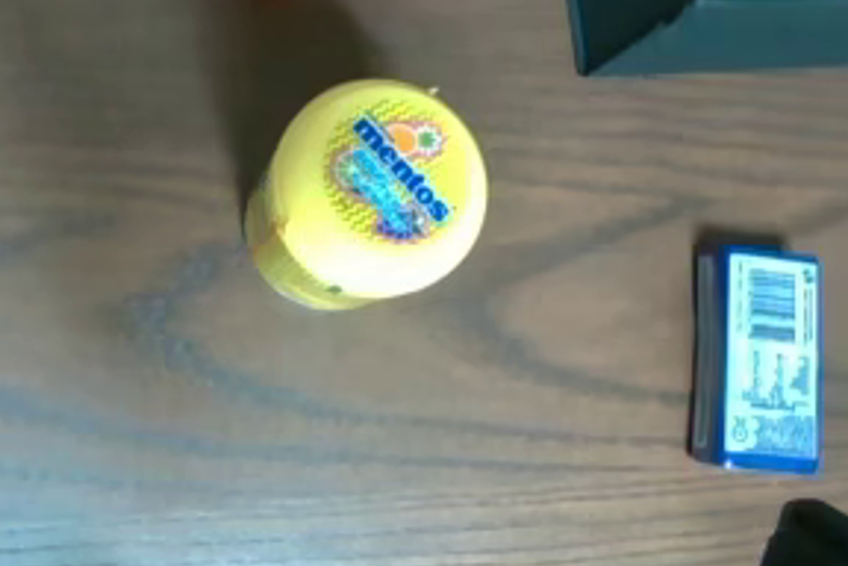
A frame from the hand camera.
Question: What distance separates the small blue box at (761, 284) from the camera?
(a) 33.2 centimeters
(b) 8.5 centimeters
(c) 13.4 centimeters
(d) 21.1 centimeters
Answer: (a)

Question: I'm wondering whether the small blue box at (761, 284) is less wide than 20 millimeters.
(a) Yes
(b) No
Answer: (b)

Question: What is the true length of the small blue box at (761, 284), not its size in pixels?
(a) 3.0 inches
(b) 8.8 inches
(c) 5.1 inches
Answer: (a)

